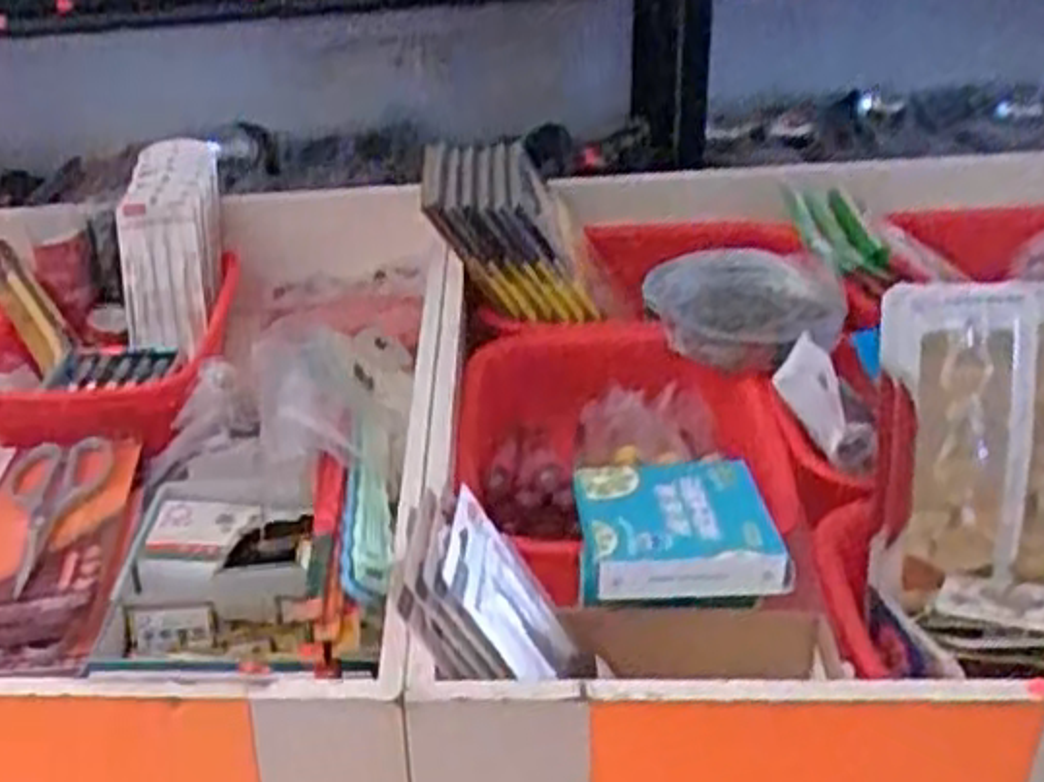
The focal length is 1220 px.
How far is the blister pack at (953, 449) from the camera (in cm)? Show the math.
Endpoints: (959, 283), (959, 574)
Actual size ≈ 19.7 cm
Size in pixels = 574 - 283 = 291 px
Depth = focal length · actual size / size in pixels = 1220 · 19.7 / 291 = 82.6 cm
